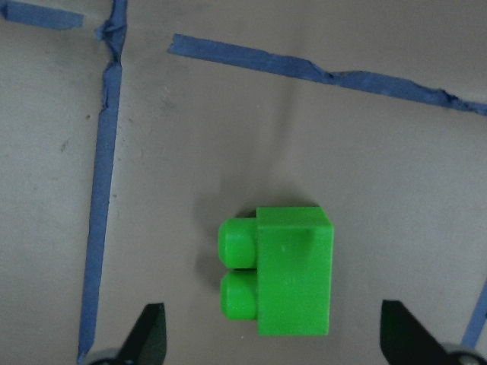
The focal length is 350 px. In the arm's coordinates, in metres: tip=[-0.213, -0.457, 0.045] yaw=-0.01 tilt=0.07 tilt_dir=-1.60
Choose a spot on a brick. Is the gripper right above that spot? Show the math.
Brick: pixel (293, 274)
Spot straight below the gripper: (268, 288)
Error right in the picture ≈ 0.013 m
Error up in the picture ≈ 0.008 m
Picture right, in the arm's axes = (cos(yaw), sin(yaw)) = (cos(-0.01), sin(-0.01)) = (1.000, -0.010)
Picture up, in the arm's axes = (-sin(yaw), cos(yaw)) = (0.010, 1.000)
Move = error right × picture right + error up × picture up = 0.013 × (1.000, -0.010) + 0.008 × (0.010, 1.000) = (0.013, 0.008) m
Target = tip + move = (-0.213, -0.457) + (0.013, 0.008) = (-0.200, -0.449) m
Length of the move = √(0.013² + 0.008²) = 0.015 m
Lined up (within 0.02 m)? 0.015 < 0.02, so yes
